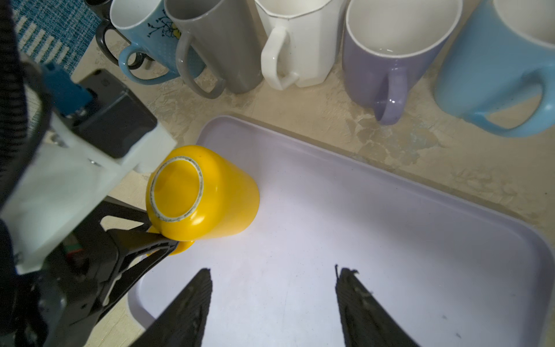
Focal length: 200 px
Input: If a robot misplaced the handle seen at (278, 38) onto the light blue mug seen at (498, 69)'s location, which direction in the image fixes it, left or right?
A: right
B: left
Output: B
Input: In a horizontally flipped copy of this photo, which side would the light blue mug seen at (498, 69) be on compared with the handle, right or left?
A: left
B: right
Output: A
